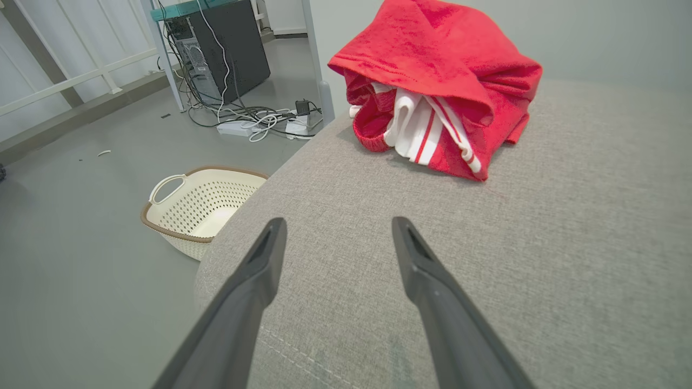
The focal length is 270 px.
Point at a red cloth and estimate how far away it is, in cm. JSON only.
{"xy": [433, 50], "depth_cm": 21.9}
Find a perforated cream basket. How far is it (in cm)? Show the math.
Location: (188, 216)
Edges: (165, 238), (224, 166)
Apparent size = √((224 − 165)² + (238 − 166)²) = 93 px
Physical size ≈ 26.2 cm
Distance = focal length × physical size ÷ apparent size = 270 × 26.2 ÷ 93 = 76.1 cm
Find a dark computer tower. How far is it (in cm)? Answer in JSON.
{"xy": [229, 17], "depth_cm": 147.3}
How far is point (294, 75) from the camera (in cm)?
183.7
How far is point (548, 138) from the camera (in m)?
0.242
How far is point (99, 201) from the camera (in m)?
1.015
